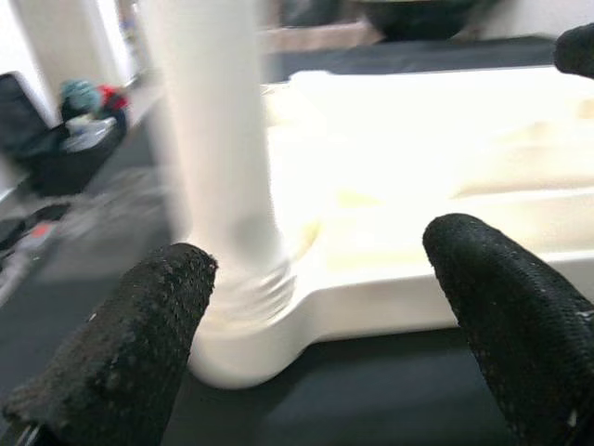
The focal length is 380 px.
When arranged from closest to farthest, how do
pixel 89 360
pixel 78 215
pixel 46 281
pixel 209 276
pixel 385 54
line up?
pixel 89 360
pixel 209 276
pixel 46 281
pixel 78 215
pixel 385 54

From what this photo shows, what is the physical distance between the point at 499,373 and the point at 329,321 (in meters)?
0.103

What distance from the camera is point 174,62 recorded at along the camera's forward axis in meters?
0.094

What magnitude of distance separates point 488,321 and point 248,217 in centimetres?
7.7

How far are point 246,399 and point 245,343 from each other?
0.108 ft

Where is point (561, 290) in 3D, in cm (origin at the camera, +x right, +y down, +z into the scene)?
(4.6, 1.2, 6.5)

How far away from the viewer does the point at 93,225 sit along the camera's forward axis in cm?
29.3

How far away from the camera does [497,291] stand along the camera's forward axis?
0.073 meters

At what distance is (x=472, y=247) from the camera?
82 millimetres

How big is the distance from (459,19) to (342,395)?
980 millimetres

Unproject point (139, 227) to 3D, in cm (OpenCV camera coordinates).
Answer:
(-11.9, 0.4, 28.7)

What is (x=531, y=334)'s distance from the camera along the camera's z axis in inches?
2.51

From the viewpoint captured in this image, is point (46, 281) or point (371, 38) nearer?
point (46, 281)

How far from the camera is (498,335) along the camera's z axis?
0.237 feet

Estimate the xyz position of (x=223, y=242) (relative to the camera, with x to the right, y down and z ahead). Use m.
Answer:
(-0.025, 0.007, 0.129)

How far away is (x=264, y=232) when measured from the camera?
132 millimetres

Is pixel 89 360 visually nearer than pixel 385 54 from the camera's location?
Yes

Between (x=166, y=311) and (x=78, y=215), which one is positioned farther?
(x=78, y=215)

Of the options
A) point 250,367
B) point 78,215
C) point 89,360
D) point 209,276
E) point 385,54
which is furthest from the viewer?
point 385,54

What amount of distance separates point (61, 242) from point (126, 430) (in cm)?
25.9

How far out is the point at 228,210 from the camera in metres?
0.121

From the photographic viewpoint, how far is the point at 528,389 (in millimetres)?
65
